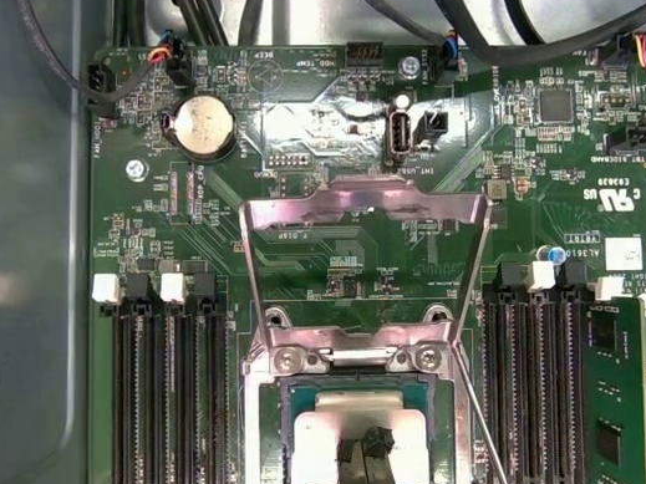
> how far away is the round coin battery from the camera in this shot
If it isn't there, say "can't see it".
16.8 centimeters
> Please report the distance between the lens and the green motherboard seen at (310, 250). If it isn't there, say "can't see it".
17.0 centimeters
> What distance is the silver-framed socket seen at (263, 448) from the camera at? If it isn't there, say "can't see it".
16.3 centimeters
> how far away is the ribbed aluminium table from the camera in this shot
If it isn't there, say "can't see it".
can't see it
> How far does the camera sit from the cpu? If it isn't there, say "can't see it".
15.7 centimeters
